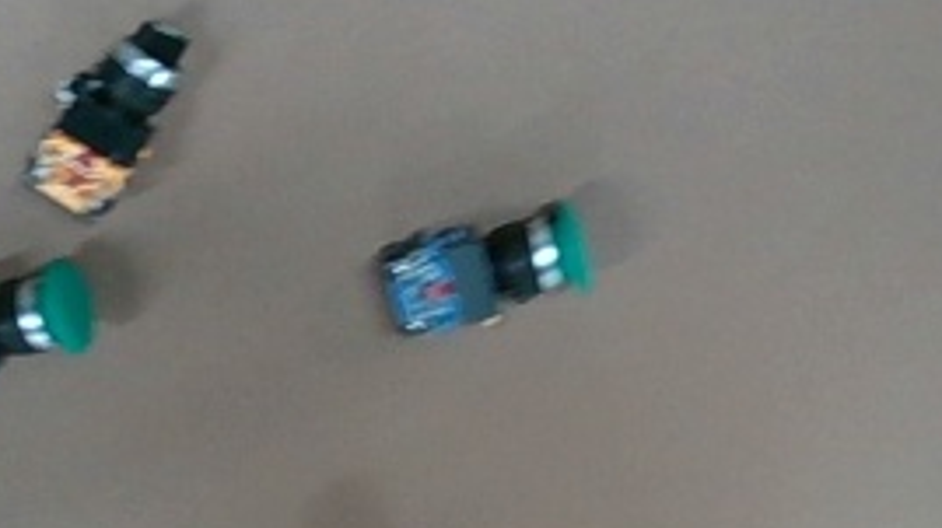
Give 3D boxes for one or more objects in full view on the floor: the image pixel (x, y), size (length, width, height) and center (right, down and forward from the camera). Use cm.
1. small toy robot: [99, 138]; [7.8, 3.6, 2.9]; [-13.6, -5.8, 50.8] cm
2. small toy robot: [446, 277]; [8.2, 3.7, 2.9]; [0.5, 0.0, 54.1] cm

